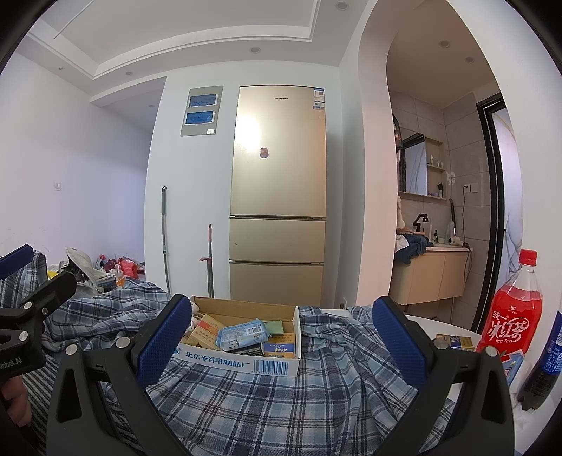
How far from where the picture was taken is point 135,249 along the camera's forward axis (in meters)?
2.972

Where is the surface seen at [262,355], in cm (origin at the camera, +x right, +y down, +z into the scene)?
(-2.7, 18.5, 29.2)

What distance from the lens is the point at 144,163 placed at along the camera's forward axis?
3.016m

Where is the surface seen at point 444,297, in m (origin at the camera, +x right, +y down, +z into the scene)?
(1.293, 0.500, 1.282)

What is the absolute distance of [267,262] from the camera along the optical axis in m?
1.163

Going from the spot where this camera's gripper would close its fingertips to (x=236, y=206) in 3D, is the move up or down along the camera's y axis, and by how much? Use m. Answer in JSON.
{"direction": "up", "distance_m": 0.186}

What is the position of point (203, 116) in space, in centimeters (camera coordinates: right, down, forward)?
(-66.3, -101.4, 157.7)

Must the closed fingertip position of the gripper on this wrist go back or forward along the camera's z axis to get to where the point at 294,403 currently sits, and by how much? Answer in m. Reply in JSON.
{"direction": "forward", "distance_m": 0.083}

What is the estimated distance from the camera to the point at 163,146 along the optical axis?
1594 millimetres

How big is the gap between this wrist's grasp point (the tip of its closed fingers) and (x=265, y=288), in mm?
1076

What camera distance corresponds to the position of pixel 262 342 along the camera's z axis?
12.10 inches

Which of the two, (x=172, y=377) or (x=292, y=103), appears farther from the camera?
(x=292, y=103)

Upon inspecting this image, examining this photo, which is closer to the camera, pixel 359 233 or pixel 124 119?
pixel 359 233

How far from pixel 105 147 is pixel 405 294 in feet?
12.430

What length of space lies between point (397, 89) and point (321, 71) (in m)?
0.770

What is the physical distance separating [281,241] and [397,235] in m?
0.784

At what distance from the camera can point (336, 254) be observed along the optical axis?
169.9cm

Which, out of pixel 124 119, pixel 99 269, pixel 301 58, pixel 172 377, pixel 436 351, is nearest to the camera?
pixel 436 351

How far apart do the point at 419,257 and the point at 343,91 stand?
1.466m

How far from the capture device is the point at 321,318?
0.424 meters

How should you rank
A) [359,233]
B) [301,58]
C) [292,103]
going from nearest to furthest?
[292,103] → [359,233] → [301,58]

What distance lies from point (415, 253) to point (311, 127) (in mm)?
1013

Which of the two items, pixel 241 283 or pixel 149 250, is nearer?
pixel 241 283

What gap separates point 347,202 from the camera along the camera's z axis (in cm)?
155.1

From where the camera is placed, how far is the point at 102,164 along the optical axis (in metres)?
2.125

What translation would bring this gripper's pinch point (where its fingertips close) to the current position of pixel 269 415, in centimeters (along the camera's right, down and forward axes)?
(-1.4, 18.0, 6.0)

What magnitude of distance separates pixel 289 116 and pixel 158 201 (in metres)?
1.282
